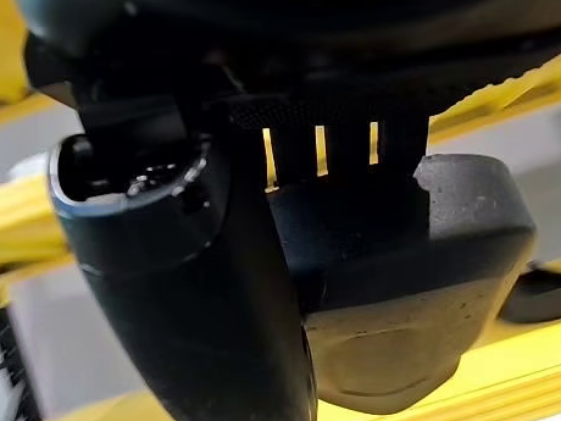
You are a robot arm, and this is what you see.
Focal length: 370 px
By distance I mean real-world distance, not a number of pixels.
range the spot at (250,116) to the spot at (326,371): 6.7 cm
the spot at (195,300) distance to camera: 5.8 cm
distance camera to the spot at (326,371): 9.4 cm
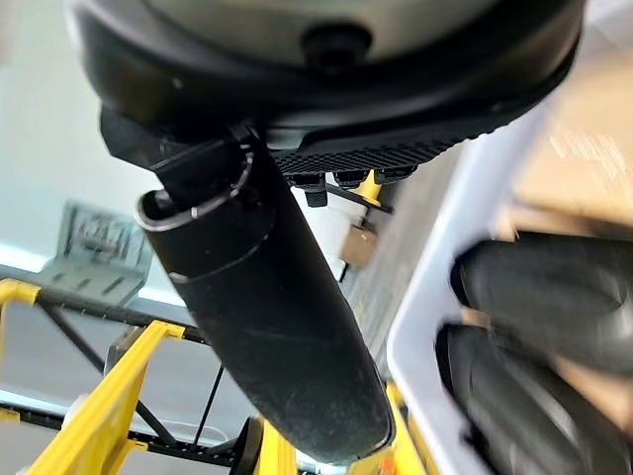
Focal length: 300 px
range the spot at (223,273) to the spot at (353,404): 4.8 cm
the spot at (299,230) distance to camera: 6.1 cm
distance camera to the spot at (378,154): 7.5 cm
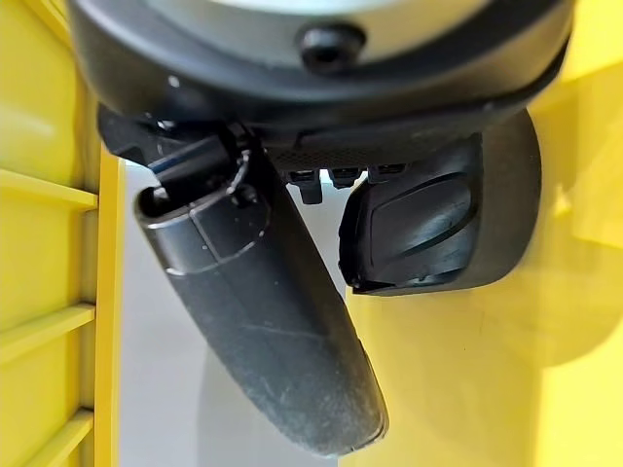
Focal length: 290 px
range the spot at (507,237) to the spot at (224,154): 15.8 cm
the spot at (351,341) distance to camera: 7.0 cm
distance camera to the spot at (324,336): 6.3 cm
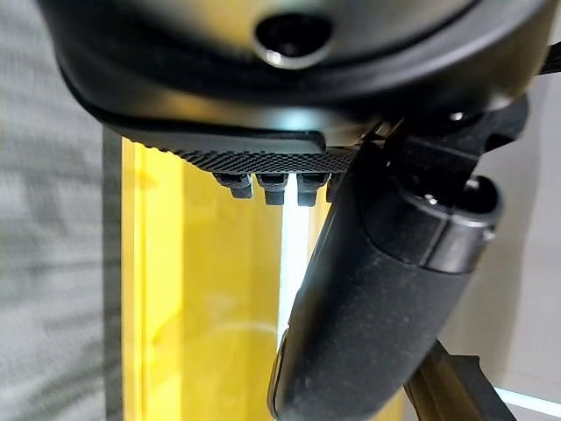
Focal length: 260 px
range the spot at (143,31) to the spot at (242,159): 4.4 cm
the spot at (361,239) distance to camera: 6.5 cm
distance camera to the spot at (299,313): 8.5 cm
